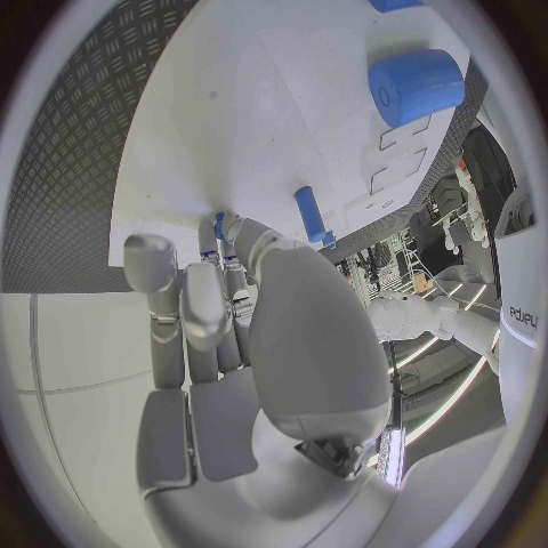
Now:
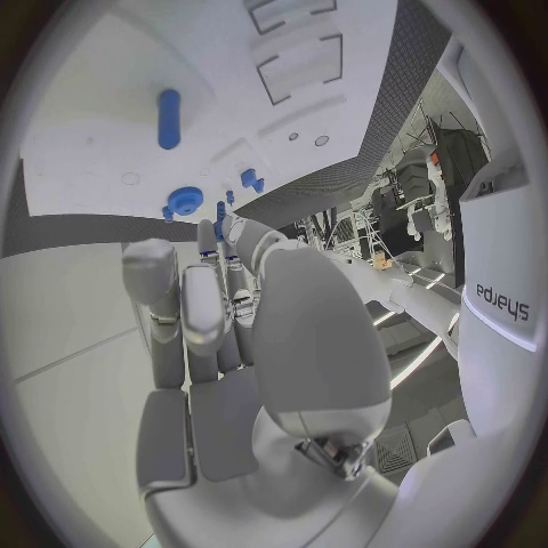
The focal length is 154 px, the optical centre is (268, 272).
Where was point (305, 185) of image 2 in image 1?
[363, 233]
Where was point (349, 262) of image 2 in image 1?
[405, 298]
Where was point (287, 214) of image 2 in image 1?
[339, 254]
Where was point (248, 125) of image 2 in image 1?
[338, 200]
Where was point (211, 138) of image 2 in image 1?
hidden
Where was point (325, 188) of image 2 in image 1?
[378, 231]
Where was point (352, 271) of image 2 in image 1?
[407, 306]
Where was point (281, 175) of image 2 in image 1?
[347, 231]
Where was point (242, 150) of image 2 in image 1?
[325, 219]
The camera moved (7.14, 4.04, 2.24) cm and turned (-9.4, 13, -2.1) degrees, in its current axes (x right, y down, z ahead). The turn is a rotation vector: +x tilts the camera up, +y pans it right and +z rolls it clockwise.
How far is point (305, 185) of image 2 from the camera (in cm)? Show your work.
Same point in image 1: (363, 233)
Lens distortion: too large to triangulate
Depth ~ 34.7 cm
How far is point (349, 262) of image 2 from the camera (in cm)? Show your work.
Same point in image 1: (405, 298)
Lens distortion: too large to triangulate
Depth ~ 38.4 cm
